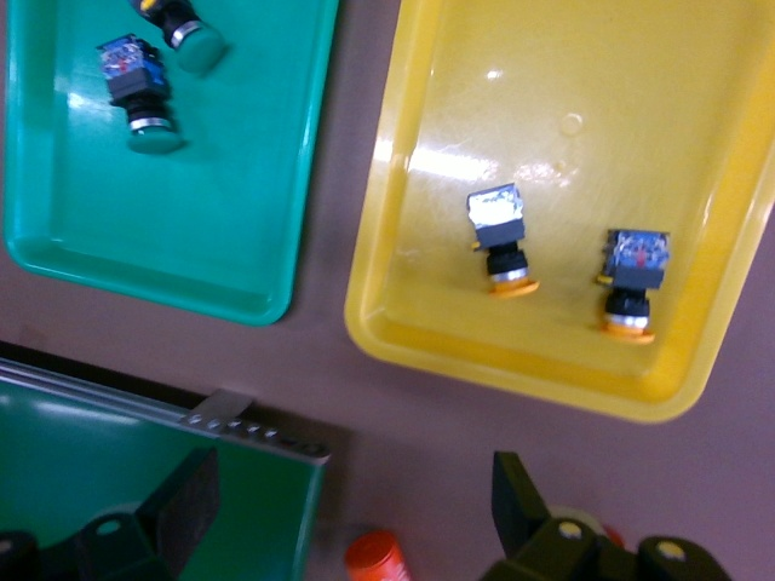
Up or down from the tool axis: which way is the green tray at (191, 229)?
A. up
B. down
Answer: A. up
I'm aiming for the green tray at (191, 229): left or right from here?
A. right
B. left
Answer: B. left
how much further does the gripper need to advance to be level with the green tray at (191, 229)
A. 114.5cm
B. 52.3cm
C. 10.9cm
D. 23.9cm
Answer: D. 23.9cm
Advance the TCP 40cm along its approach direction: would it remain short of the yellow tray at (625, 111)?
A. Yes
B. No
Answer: B. No
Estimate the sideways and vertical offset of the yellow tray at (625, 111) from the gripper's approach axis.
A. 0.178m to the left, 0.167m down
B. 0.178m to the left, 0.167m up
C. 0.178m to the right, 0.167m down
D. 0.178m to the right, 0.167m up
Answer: D. 0.178m to the right, 0.167m up
